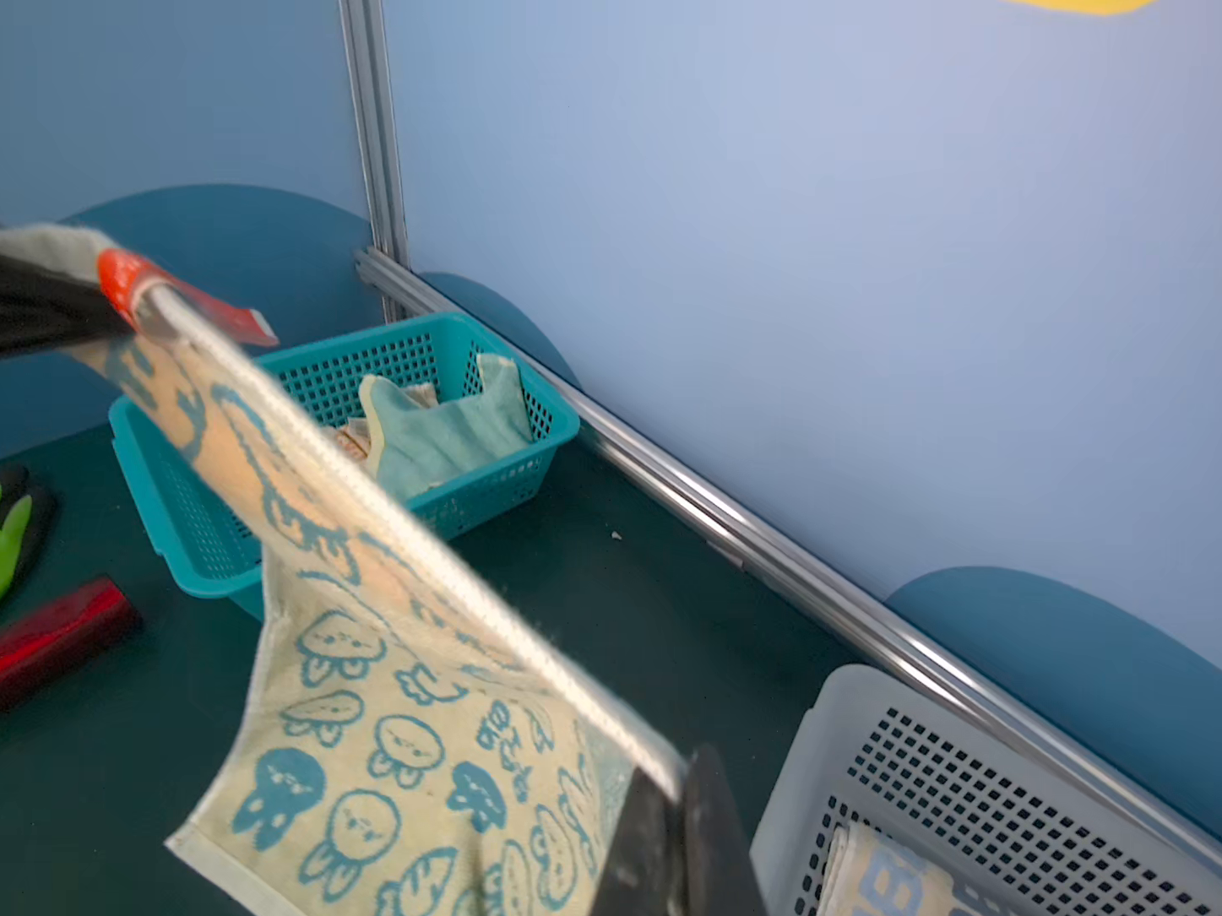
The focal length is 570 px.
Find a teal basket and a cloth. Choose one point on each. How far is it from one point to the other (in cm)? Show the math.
Teal basket: at (429, 348), depth ≈ 68.9 cm
Cloth: at (429, 443), depth ≈ 61.4 cm
Offset across the image ≈ 11.5 cm
Depth offset = 68.9 − 61.4 = 7.5 cm
Distance = √(offset across the image² + depth offset²) = √(11.5² + 7.5²) = 13.7 cm
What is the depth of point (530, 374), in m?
0.64
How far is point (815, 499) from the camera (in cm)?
53.2
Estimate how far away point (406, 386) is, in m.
0.69
